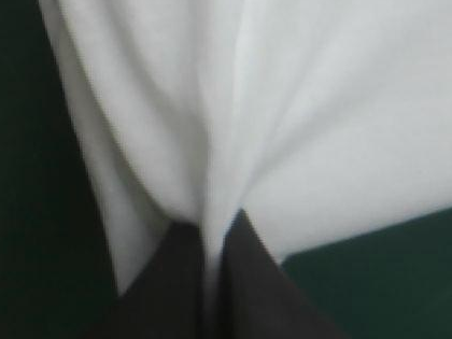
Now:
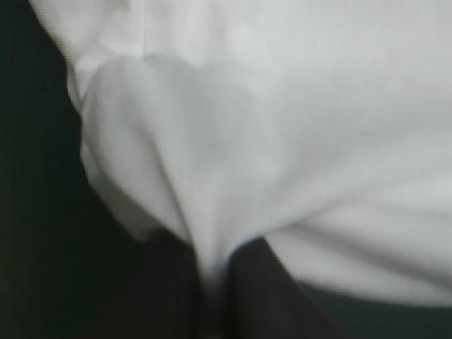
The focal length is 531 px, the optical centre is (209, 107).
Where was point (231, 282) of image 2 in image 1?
on the gripper
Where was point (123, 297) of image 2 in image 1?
on the gripper
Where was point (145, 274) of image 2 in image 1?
on the gripper
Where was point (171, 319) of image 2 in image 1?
on the gripper
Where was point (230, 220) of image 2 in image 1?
moved
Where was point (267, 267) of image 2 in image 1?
on the gripper
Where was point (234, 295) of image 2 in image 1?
on the gripper
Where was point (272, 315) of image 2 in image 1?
on the gripper
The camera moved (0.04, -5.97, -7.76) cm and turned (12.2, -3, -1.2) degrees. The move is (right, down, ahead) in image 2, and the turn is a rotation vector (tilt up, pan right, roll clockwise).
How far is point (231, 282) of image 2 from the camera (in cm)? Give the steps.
Same point in image 1: it moves with the camera, so can't triangulate
Depth by eye ≈ 8.9 cm
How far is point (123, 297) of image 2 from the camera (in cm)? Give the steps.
Same point in image 1: it moves with the camera, so can't triangulate
Depth by eye ≈ 8.1 cm
